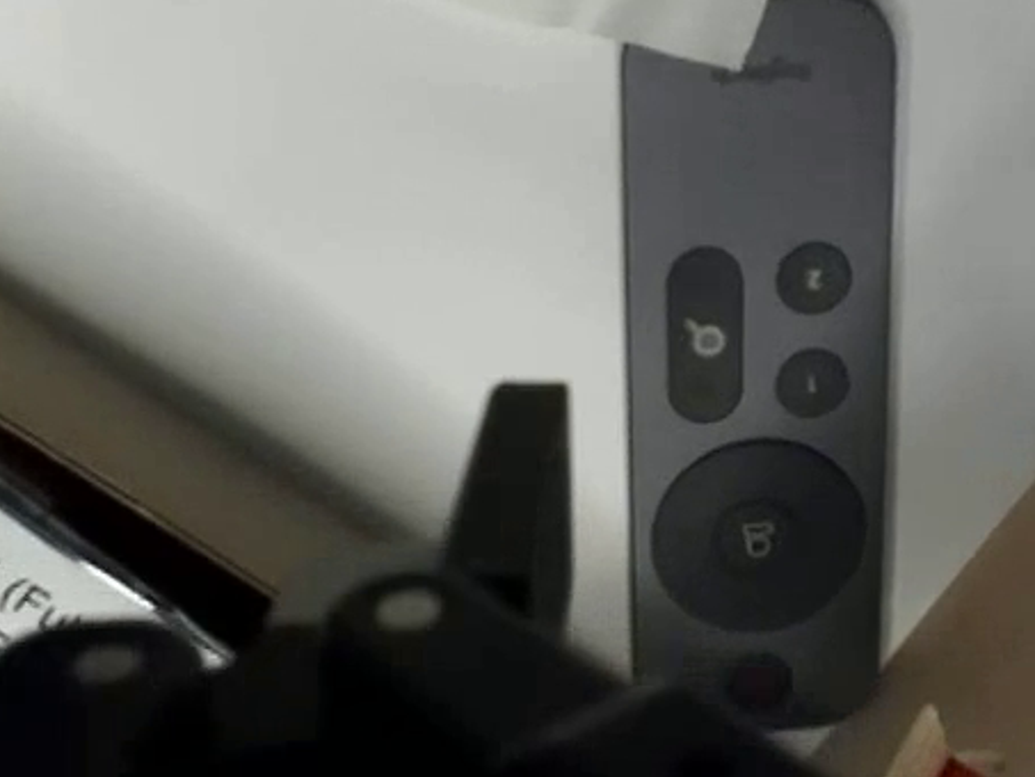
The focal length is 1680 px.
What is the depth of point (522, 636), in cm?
11.3
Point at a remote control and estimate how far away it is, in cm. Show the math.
Pixel: (755, 339)
Edge pixels: (627, 357), (892, 357)
Apparent span = 892 - 627 = 265 px
Physical span ~ 4.6 cm
Distance = focal length * physical span / apparent span = 1680 * 4.6 / 265 = 29.2 cm
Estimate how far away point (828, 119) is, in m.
0.280
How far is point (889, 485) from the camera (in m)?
0.304
